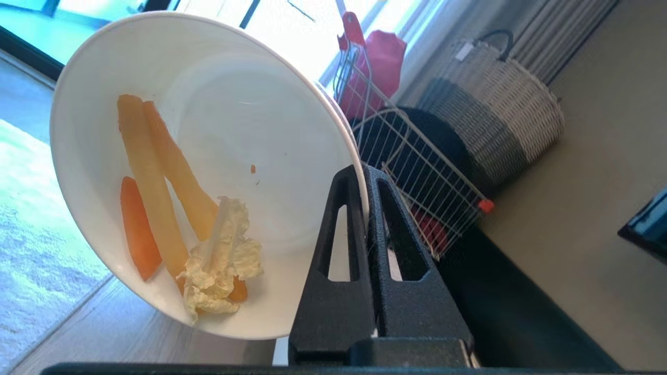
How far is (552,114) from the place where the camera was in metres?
0.908

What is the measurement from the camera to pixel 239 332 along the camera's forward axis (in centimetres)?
15.7

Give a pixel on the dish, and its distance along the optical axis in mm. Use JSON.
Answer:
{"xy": [219, 114], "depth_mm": 166}

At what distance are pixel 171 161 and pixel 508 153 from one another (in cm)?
92.4

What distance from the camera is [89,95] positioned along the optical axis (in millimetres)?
137

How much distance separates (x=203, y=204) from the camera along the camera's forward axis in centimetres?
16.3

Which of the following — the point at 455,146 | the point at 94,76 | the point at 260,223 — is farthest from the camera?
the point at 455,146

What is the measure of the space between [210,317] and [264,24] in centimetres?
161.7

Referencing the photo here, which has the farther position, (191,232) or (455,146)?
(455,146)

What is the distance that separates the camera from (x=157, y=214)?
0.503ft

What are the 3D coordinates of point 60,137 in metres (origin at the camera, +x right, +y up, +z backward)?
(-0.114, 0.022, -0.139)

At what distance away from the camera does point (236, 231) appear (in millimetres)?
163

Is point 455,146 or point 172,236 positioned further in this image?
point 455,146

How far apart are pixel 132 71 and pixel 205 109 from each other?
0.112 ft

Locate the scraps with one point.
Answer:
[172,208]

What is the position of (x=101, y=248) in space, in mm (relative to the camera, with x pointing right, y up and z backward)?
(-105, -26, -151)

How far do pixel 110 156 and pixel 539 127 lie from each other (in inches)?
39.85

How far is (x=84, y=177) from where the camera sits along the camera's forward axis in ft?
0.485

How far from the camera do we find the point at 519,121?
2.877 feet
